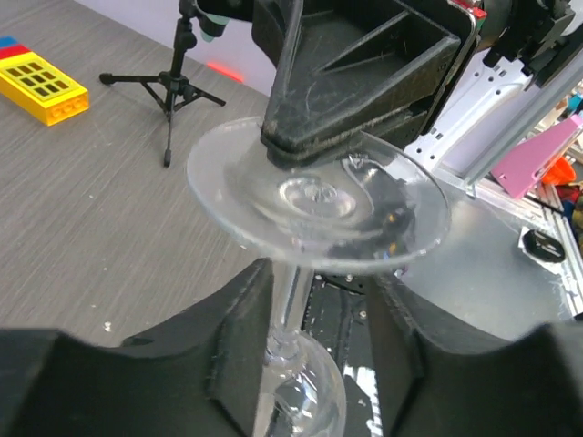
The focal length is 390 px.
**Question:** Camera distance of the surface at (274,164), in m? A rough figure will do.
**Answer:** Approximately 0.11 m.

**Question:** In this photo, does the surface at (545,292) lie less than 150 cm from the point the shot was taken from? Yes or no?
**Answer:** yes

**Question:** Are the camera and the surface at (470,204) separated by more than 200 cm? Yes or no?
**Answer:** no

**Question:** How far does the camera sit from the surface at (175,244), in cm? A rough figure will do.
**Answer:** About 50 cm from the camera.

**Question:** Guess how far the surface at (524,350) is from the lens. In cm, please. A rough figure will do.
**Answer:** It's 3 cm away.

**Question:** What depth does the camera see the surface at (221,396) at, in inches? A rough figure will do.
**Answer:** I'd estimate 3 in.

